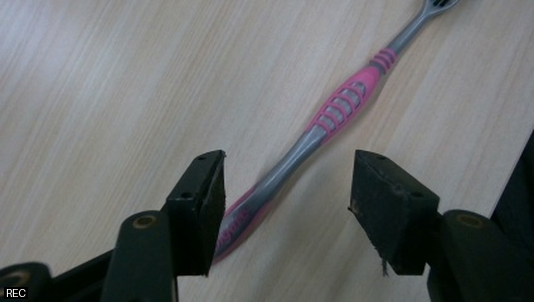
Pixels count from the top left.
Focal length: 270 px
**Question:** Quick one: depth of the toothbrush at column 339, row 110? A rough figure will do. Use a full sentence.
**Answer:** The camera sees the toothbrush at column 339, row 110 at a depth of 12 cm.

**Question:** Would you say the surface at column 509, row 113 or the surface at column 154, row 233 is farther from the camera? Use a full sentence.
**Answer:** For the surface at column 509, row 113 versus the surface at column 154, row 233, the deeper object is the surface at column 509, row 113.

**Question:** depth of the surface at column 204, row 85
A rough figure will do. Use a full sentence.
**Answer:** The picture puts the surface at column 204, row 85 at a depth of 14 cm.

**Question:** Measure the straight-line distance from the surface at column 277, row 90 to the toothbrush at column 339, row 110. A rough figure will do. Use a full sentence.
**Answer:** The Euclidean distance from the surface at column 277, row 90 to the toothbrush at column 339, row 110 measures 3 cm.

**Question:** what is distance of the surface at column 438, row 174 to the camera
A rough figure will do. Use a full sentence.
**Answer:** The surface at column 438, row 174 is at a depth of 12 cm.

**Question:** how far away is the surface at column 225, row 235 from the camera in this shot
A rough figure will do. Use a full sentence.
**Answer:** The depth of the surface at column 225, row 235 is 13 cm.

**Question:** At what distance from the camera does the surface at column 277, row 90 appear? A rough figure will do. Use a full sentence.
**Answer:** From the viewpoint of this photo, the surface at column 277, row 90 is 13 cm away.

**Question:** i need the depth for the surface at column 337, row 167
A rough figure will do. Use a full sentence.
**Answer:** From where the picture was taken, the surface at column 337, row 167 is about 12 cm away.

